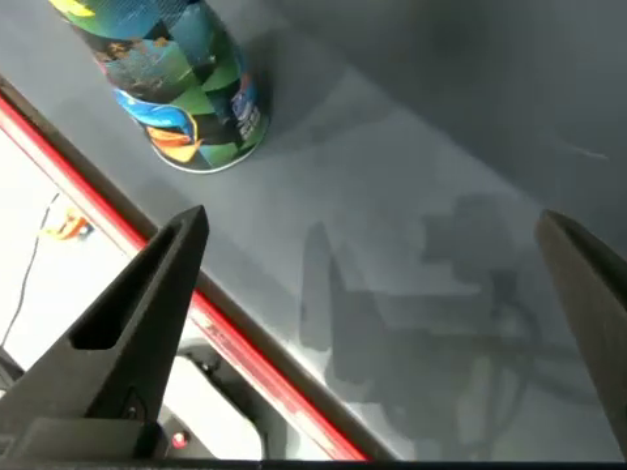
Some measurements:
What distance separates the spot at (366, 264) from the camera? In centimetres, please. 23.0
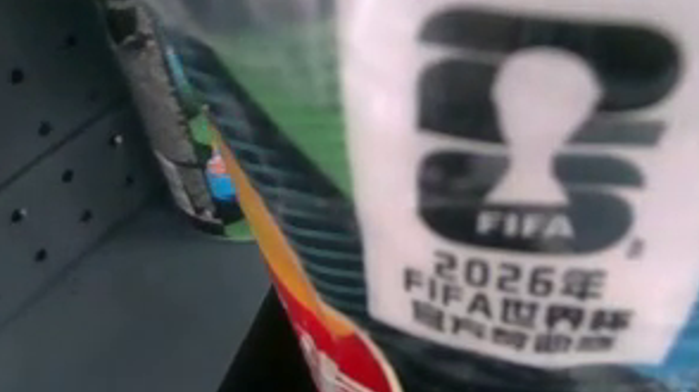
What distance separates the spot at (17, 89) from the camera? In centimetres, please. 29.1
